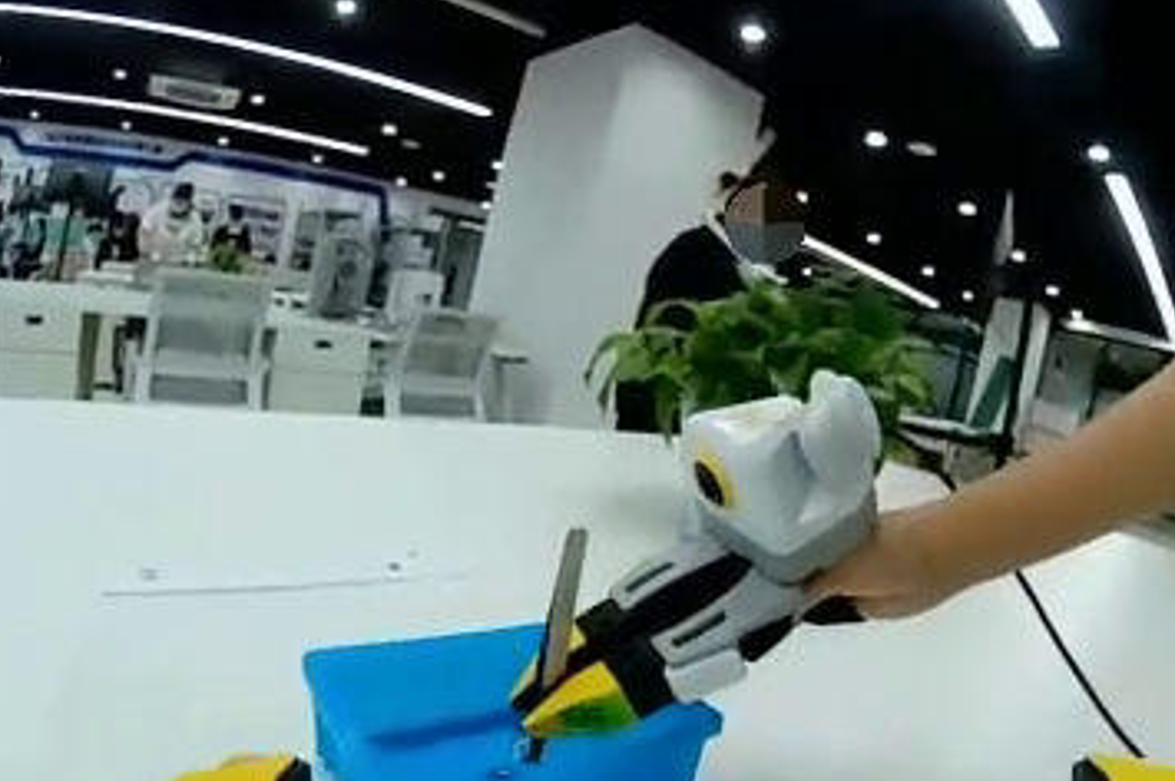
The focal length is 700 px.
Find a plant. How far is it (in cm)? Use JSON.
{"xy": [756, 345], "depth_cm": 76.8}
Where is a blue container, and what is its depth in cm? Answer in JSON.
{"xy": [418, 726], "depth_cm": 31.5}
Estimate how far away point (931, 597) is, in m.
0.312
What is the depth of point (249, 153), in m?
4.860
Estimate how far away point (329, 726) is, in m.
0.232
